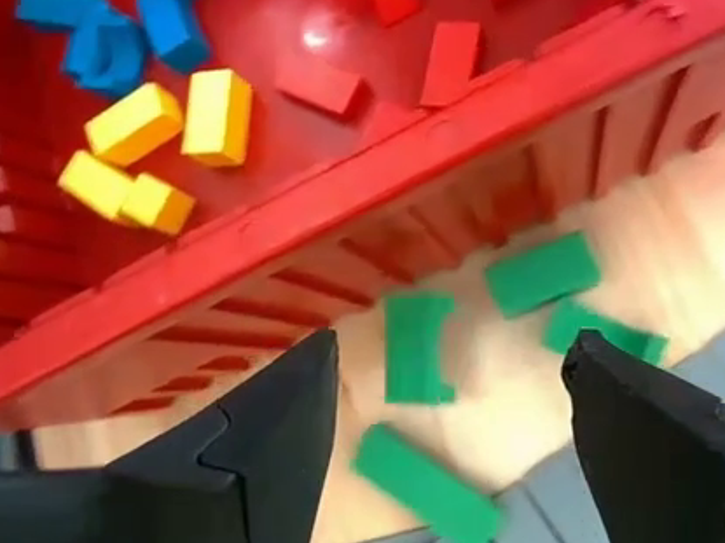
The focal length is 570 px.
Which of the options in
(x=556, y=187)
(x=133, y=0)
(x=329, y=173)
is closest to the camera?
(x=329, y=173)

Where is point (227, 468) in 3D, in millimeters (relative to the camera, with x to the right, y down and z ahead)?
(-14, 20, 60)

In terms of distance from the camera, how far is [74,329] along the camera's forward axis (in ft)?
0.66

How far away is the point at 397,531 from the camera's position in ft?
1.13

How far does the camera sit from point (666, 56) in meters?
0.14

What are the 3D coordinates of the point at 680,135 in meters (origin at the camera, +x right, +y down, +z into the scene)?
(0.161, -0.069, 0.272)

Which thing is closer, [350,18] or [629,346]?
[629,346]

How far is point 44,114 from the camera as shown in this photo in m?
0.48

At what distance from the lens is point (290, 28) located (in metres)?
0.43

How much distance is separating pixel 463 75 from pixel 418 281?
136mm

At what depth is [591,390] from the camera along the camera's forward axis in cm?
8.8

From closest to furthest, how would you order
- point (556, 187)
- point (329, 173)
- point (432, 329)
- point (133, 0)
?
1. point (329, 173)
2. point (556, 187)
3. point (432, 329)
4. point (133, 0)

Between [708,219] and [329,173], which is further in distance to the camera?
[708,219]

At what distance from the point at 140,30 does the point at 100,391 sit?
31.1 centimetres

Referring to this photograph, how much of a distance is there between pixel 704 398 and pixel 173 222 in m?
0.39

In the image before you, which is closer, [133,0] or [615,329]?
[615,329]

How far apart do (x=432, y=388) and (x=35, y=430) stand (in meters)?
0.31

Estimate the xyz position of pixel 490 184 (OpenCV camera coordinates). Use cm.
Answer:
(5.4, -3.7, 23.5)

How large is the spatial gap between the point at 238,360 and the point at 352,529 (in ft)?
0.41

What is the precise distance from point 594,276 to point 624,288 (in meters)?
0.02

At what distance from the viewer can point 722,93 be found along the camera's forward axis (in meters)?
0.23

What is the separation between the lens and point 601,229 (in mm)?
329

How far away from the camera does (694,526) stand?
0.06 metres
